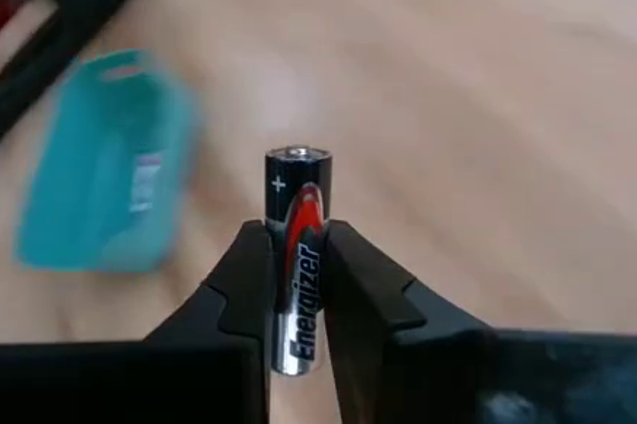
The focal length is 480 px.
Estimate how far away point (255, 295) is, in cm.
7.1
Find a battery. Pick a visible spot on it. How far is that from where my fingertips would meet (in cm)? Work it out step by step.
Where the fingertips would meet: pixel (296, 244), depth ~ 10.9 cm
Battery: pixel (298, 163), depth ~ 9.5 cm
Forward = object depth - fingertip depth = 9.5 - 10.9 = -1.4 cm
Right of the fingertips ~ -0.1 cm
Down from the fingertips ~ -1.8 cm
Straight-line distance = sqrt(forward**2 + right**2 + down**2) = sqrt((-1.4)**2 + (-0.1)**2 + (-1.8)**2) = 2.3 cm
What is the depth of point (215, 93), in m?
0.353
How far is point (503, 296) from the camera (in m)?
0.206
